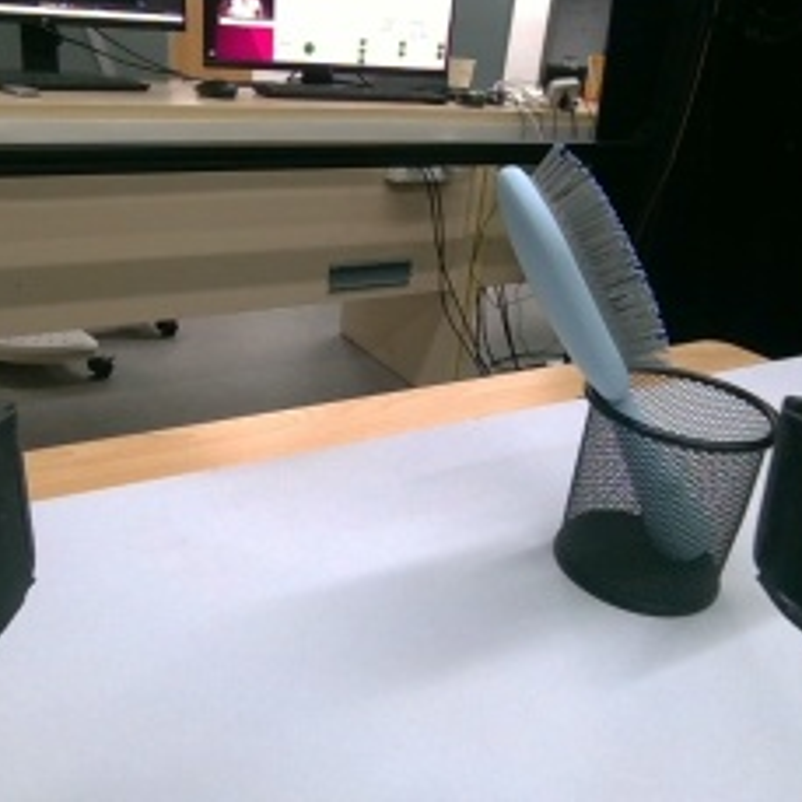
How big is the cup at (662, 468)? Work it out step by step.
Real size ≈ 12.4 cm
Opposite edges: (618, 602), (693, 376)
Apparent size = √((693 - 618)² + (602 - 376)²) = 238 px
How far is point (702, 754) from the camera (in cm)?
29.6
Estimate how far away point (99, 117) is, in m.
1.32
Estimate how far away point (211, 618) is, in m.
0.35
